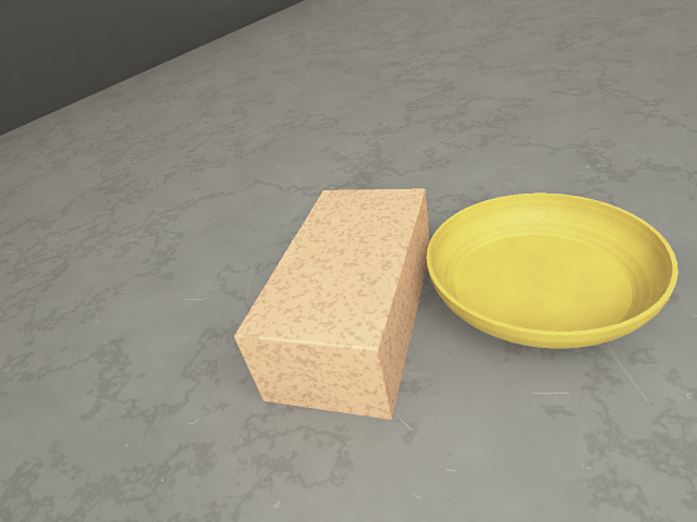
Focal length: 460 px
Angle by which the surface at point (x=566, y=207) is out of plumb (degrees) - 17 deg
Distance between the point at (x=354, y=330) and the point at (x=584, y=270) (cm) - 17 centimetres
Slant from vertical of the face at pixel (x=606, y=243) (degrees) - 48 deg
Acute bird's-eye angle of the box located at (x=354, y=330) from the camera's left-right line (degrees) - 74 deg
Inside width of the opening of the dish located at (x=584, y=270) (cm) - 13 centimetres
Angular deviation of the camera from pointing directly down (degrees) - 53 deg
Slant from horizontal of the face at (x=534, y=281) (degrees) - 0 deg
